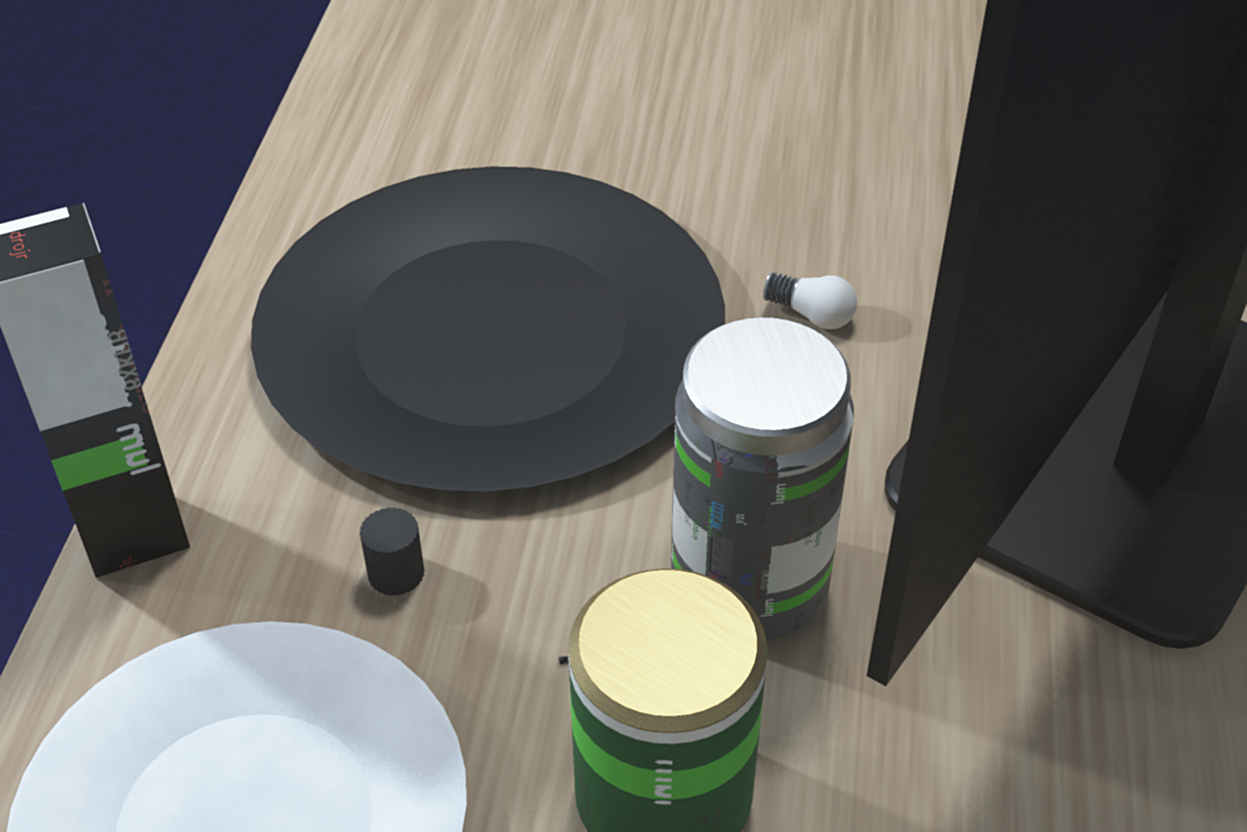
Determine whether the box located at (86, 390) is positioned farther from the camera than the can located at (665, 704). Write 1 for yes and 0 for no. 1
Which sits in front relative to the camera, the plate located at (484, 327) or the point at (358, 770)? The point at (358, 770).
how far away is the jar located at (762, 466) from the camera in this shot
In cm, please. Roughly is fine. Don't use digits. Sixty-six centimetres.
